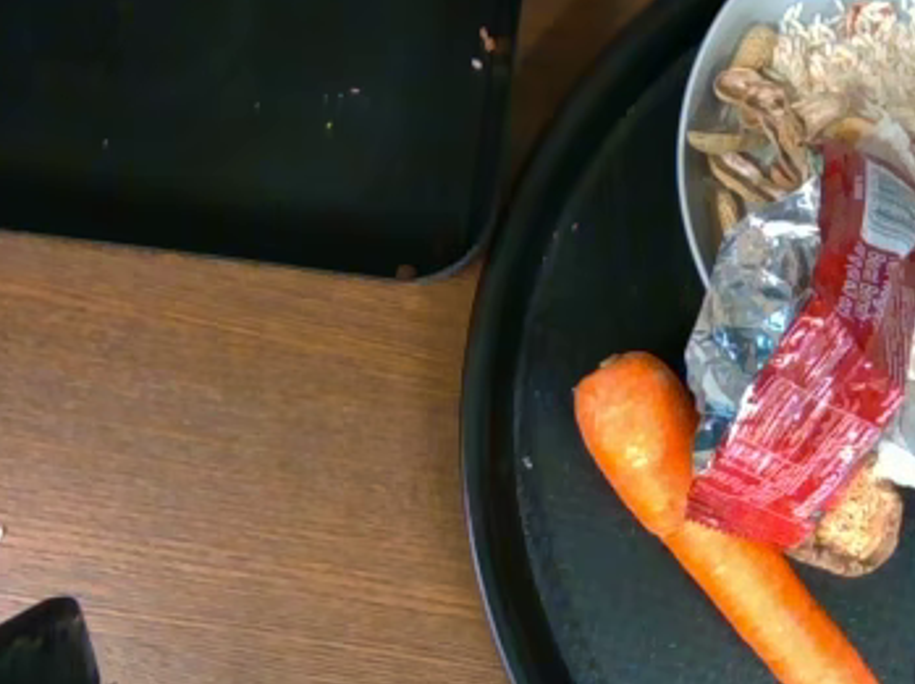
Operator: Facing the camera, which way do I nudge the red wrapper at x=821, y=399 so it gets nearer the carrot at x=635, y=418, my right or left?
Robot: Right
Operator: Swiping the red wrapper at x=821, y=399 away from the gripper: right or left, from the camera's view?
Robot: Right
